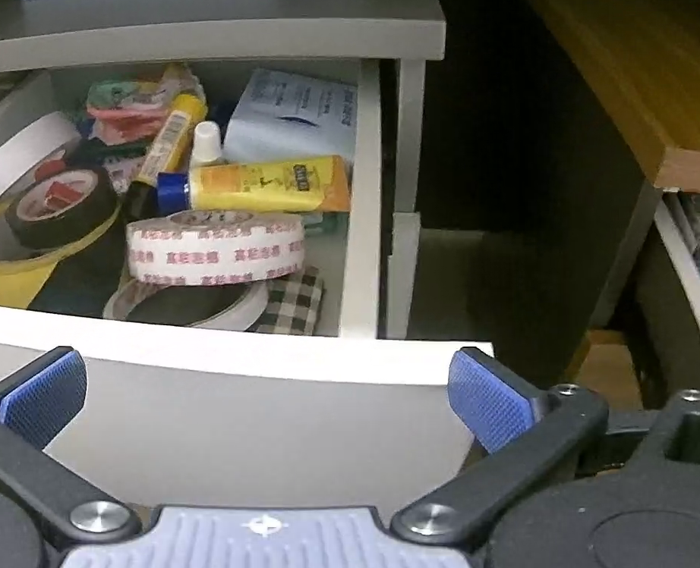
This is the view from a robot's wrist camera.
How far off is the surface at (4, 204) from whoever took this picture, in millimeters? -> 308mm
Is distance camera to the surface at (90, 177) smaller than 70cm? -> Yes
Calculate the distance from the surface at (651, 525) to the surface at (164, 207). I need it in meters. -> 0.310m
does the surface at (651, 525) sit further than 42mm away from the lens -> Yes
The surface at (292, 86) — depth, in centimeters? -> 41.0cm
